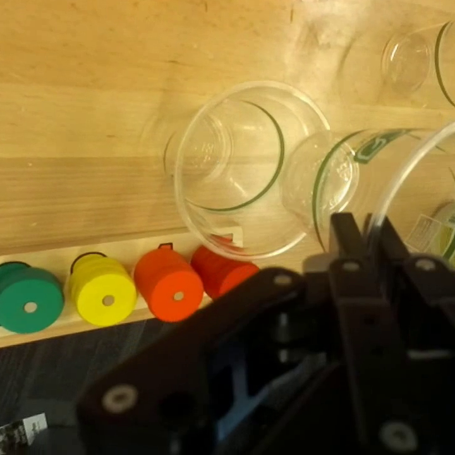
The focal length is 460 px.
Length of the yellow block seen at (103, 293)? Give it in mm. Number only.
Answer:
50
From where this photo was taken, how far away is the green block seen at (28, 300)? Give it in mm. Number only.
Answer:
271
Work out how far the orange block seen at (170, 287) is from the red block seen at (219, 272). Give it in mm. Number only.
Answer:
34
